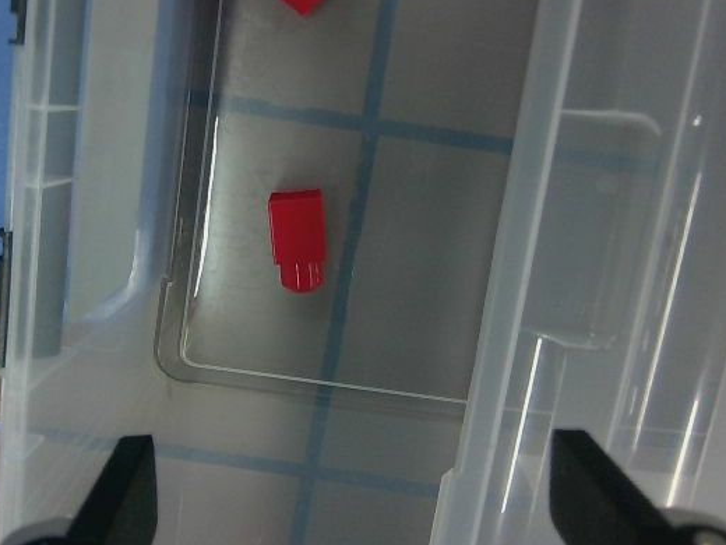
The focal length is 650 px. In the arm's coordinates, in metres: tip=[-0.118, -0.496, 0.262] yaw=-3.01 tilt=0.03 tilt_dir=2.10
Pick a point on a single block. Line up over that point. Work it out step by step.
Single block: at (298, 239)
Spot straight below the gripper: (317, 260)
Error right in the picture ≈ -0.011 m
Error up in the picture ≈ 0.013 m
Picture right, in the arm's axes = (cos(yaw), sin(yaw)) = (cos(-3.01), sin(-3.01)) = (-0.991, -0.131)
Picture up, in the arm's axes = (-sin(yaw), cos(yaw)) = (0.131, -0.991)
Move = error right · picture right + error up · picture up = -0.011 · (-0.991, -0.131) + 0.013 · (0.131, -0.991) = (0.013, -0.011) m
Target = tip + move = (-0.118, -0.496) + (0.013, -0.011) = (-0.105, -0.507) m
Length of the move = √(0.013² + (-0.011)²) = 0.017 m
Lined up already (within 0.02 m)? 0.017 < 0.02, so yes
